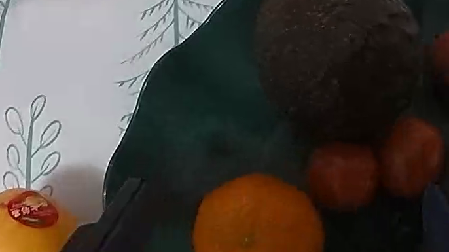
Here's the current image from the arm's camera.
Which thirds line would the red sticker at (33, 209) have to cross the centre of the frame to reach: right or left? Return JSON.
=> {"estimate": "right"}
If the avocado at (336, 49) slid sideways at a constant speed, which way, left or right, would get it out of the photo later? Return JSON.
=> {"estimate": "left"}
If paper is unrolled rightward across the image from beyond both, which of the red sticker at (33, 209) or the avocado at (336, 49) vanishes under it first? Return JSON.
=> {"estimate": "the red sticker"}
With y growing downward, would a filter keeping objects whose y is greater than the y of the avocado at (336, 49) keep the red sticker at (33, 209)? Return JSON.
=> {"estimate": "yes"}
